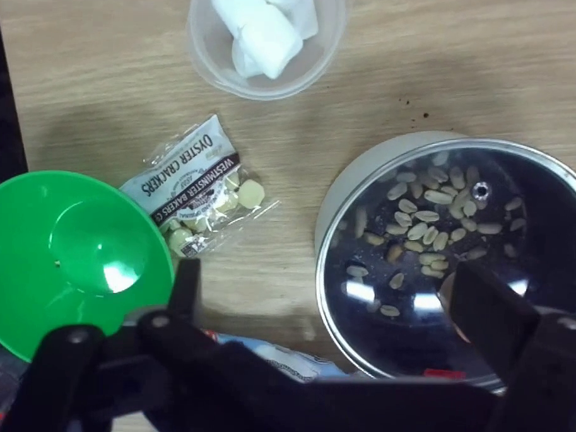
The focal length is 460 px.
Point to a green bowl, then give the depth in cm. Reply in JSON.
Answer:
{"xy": [61, 256], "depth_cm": 37.6}

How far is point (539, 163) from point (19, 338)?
14.62 inches

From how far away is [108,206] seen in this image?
1.190ft

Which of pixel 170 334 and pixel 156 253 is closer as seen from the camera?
pixel 170 334

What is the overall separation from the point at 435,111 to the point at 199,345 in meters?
0.299

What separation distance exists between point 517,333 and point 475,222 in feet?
0.816

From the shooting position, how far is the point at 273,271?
386 mm

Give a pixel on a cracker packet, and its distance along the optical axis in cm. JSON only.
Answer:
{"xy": [193, 186], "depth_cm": 34.7}

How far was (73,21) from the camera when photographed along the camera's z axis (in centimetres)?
33.3

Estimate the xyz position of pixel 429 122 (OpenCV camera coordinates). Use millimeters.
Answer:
(102, -69, 351)

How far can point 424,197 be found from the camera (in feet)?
1.179

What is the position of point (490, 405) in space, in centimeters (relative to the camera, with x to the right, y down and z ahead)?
(3.8, 3.6, 9.1)

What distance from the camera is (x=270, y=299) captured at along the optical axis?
0.394 m

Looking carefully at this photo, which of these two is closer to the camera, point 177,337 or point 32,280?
point 177,337

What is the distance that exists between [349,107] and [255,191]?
3.67 inches

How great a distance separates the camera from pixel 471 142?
27.5 centimetres

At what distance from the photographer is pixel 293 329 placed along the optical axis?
40.2cm

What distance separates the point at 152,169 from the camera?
353 mm

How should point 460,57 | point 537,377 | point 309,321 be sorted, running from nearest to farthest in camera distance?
1. point 537,377
2. point 460,57
3. point 309,321
